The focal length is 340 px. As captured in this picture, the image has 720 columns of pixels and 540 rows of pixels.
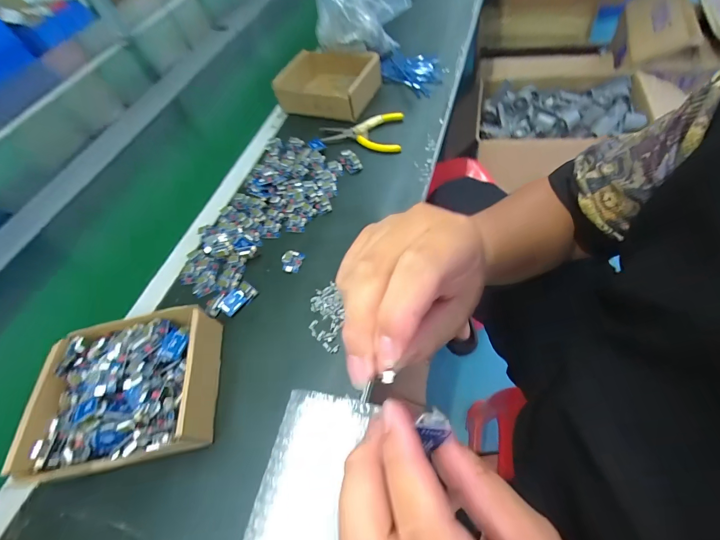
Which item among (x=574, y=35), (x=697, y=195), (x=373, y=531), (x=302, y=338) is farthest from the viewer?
(x=574, y=35)

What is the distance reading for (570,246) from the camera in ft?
1.193

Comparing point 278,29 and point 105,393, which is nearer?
point 105,393

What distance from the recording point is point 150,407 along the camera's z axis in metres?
0.353

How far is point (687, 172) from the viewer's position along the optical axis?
245 millimetres

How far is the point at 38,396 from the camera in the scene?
37.3 cm

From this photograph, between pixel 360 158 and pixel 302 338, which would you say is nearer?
pixel 302 338

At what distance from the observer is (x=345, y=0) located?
0.591 metres

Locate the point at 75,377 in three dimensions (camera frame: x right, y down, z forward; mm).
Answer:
(-303, 114, 383)

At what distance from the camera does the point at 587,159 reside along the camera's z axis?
35.0 cm

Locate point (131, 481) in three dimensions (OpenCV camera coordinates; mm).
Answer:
(-229, 212, 363)

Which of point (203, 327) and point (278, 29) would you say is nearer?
point (203, 327)

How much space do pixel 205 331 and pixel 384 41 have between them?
2.133ft

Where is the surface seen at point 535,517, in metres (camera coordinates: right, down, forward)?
(0.076, 0.107, 0.148)

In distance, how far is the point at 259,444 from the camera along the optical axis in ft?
1.281

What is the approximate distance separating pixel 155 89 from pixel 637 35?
1.794m

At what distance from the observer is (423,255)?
0.146 meters

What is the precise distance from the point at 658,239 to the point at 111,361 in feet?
1.782

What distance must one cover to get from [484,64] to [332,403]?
4.758ft

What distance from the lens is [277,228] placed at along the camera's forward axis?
50.8 cm

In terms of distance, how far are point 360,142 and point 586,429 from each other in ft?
1.680

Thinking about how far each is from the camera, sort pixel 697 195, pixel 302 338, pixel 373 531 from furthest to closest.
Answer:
pixel 302 338 > pixel 697 195 > pixel 373 531

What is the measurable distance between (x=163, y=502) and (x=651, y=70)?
1.660 metres
